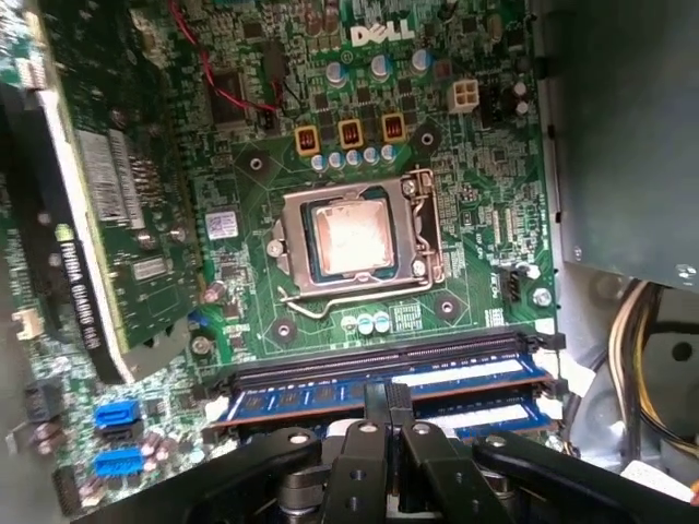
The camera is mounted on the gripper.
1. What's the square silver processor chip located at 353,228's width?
0.033 metres
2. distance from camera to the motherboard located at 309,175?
0.188 metres
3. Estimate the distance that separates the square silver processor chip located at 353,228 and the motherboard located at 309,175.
0.030 metres
